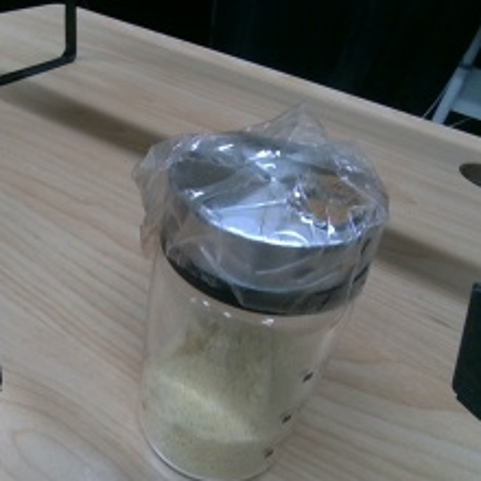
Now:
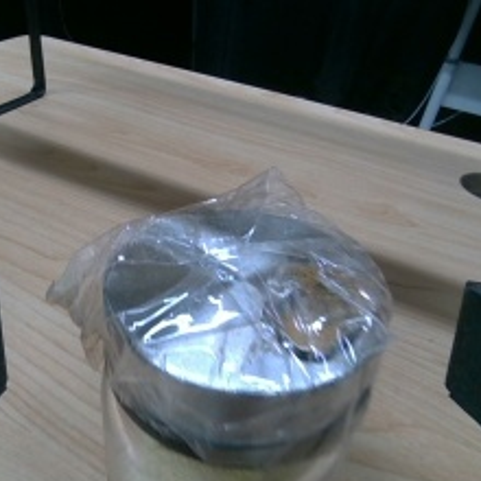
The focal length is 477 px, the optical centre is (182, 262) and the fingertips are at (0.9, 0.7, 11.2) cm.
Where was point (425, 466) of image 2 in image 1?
[404, 393]
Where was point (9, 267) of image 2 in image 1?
[45, 207]
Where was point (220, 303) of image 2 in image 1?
[259, 193]
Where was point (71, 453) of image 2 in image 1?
[101, 358]
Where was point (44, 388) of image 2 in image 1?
[78, 305]
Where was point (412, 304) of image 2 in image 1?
[405, 268]
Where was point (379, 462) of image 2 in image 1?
[365, 386]
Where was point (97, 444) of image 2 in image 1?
[123, 352]
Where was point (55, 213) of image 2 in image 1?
[86, 164]
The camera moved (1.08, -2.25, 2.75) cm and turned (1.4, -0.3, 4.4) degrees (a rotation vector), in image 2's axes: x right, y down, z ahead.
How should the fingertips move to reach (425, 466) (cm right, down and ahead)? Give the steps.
In image 1: (404, 393)
Lens distortion: small
Without the rotation = (404, 393) rotated by (-1.4, 0.3, -4.4) degrees = (418, 388)
Disparity in y = 388 - 466 = -78 px
Pixels from centre = 388 - 262 = 126 px
Depth = (focal length × move down - pixels from centre × move ahead) / disparity = (477 × (-2.25) - 126 × 2.75) / (-78) = (-1073.25 - 346.5) / (-78) = -1419.75 / (-78) = 18.2 cm
Right of the camera ≈ 9.4 cm
Down from the camera ≈ 7.9 cm
From the fingertips = (right, down, depth) - fingertips = (9.4, 7.9, 18.2) - (0.9, 0.7, 11.2) = (8.5, 7.2, 7.0) cm
Is that point where the fingertips would close? no
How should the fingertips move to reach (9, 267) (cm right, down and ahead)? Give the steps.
In image 1: (45, 207)
Lens distortion: small
Without the rotation = (45, 207) rotated by (-1.4, 0.3, -4.4) degrees = (45, 229)
Disparity in y = 229 - 267 = -38 px
Pixels from centre = 229 - 262 = -33 px
Depth = (focal length × move down - pixels from centre × move ahead) / disparity = (477 × (-2.25) - (-33) × 2.75) / (-38) = (-1073.25 - (-90.75)) / (-38) = -982.5 / (-38) = 25.9 cm
Right of the camera = (x - centre x) × depth / focal length = (9 - 182) × 25.9 / 477 = -9.4 cm
Down from the camera = (y - centre y) × depth / focal length = (267 - 262) × 25.9 / 477 = 0.3 cm
From the fingertips = (right, down, depth) - fingertips = (-9.4, 0.3, 25.9) - (0.9, 0.7, 11.2) = (-10.3, -0.4, 14.7) cm
Is that point where the fingertips would close? no
